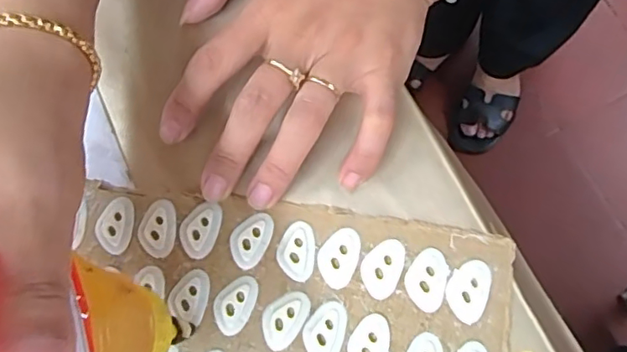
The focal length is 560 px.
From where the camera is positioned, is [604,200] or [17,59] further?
[604,200]

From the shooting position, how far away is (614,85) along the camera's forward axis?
1.014 meters

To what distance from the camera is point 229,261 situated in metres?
0.257

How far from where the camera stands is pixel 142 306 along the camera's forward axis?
19.3 centimetres

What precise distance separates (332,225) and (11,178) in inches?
5.43

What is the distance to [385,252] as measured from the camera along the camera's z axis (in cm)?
25.1

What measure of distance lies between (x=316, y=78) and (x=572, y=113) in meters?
0.897

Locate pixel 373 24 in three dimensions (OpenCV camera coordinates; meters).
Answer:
(0.027, -0.069, 0.256)

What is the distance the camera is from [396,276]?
0.815 ft

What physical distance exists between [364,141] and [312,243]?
52 mm

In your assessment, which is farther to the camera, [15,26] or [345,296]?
[345,296]

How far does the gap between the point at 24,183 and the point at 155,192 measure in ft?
0.361

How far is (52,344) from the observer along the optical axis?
14.5 cm

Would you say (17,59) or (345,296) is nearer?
(17,59)

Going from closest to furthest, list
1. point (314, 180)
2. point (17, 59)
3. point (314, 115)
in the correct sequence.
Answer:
point (17, 59) < point (314, 115) < point (314, 180)

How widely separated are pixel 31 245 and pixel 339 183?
14.0 cm

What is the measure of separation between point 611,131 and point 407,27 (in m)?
0.883

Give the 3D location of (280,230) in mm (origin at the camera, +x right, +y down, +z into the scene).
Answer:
(-15, 25, 259)

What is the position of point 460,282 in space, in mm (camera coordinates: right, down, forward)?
(64, 46, 245)

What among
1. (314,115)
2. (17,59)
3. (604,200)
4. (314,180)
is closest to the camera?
(17,59)

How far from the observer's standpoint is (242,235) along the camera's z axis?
0.257 meters

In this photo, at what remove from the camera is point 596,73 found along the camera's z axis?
1.022 metres

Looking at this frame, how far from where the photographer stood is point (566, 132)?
1.011 m
